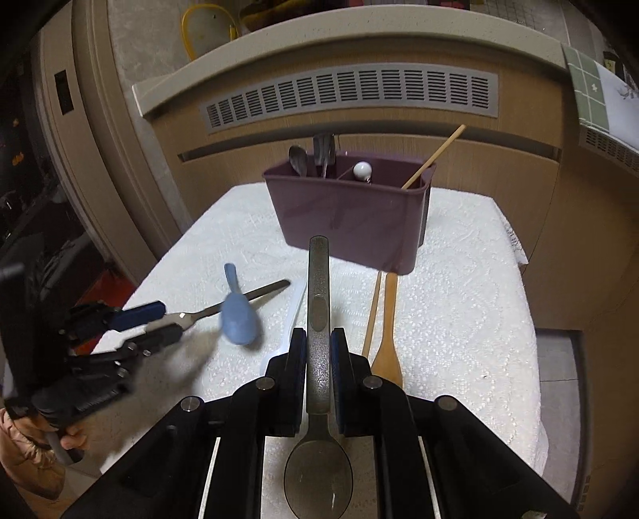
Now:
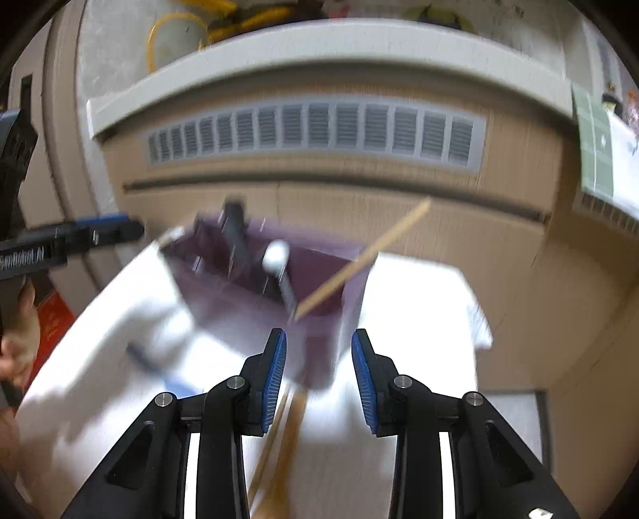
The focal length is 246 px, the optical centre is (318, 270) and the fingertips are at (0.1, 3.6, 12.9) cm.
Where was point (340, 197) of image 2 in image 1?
[392, 137]
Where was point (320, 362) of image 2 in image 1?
[409, 245]
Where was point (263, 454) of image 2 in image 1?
[370, 318]
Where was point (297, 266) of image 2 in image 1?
[376, 175]
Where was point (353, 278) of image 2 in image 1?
[427, 172]
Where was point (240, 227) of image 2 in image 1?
[330, 151]
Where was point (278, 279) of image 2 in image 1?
[368, 181]
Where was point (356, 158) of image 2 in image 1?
[401, 108]
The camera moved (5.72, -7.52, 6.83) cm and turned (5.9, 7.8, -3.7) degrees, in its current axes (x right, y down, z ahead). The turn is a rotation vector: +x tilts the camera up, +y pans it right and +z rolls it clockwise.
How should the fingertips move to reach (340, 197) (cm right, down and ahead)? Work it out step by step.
Same point in image 1: (392, 137)
Lens distortion: too large to triangulate
Depth by eye ≈ 33.9 cm
Right of the camera ≈ 3.2 cm
Down from the camera ≈ -10.6 cm
Offset = (right, down, depth) - fingertips = (3.2, -10.6, 33.9) - (0.1, 3.6, 12.9) = (3.1, -14.2, 21.0) cm
Would the fingertips close on that exact spot? no
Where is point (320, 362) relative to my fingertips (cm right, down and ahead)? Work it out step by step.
Same point in image 1: (409, 245)
Lens distortion: too large to triangulate
Depth by eye ≈ 16.2 cm
Right of the camera ≈ 0.1 cm
Down from the camera ≈ 6.4 cm
Offset = (right, down, depth) - fingertips = (0.1, 6.4, 16.2) - (0.1, 3.6, 12.9) = (0.0, 2.8, 3.3) cm
Would the fingertips close on that exact spot? no
